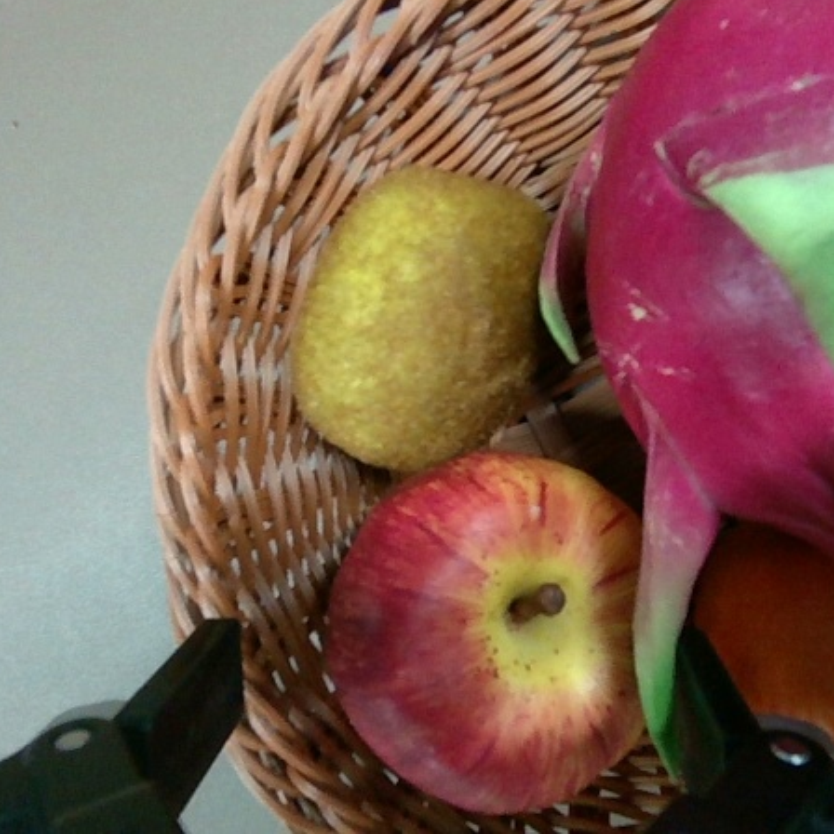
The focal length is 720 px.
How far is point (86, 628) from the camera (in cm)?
23.0
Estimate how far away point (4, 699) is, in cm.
23.5
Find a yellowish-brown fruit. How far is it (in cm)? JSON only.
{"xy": [416, 330], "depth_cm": 14.7}
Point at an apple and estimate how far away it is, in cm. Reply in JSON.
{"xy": [479, 648], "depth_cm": 13.3}
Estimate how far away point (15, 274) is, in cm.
22.6
